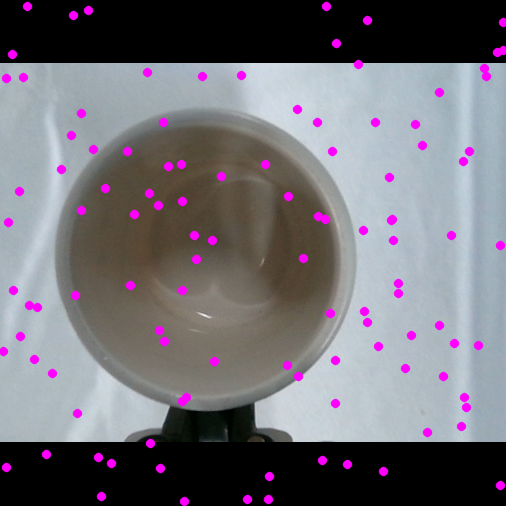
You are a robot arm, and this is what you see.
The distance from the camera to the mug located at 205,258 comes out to 8.0 inches.
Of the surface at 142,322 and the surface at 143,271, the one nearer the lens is the surface at 142,322.
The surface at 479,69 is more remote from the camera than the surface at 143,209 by 4.4 inches.
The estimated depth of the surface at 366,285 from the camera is 12.1 inches.
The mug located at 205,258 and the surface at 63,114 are 6.8 inches apart.
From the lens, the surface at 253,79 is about 11.4 inches away.
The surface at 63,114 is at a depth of 11.2 inches.
